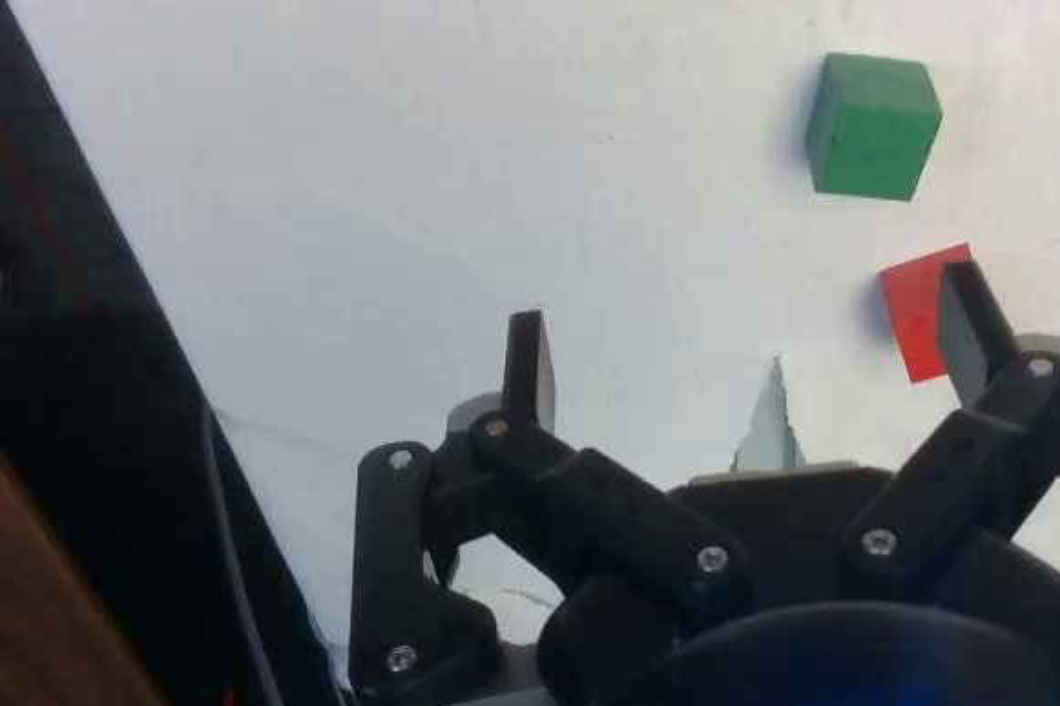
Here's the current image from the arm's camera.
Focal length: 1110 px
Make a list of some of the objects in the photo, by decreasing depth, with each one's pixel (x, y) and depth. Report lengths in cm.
- red block: [911, 289], 61.6 cm
- green cube: [874, 123], 51.7 cm

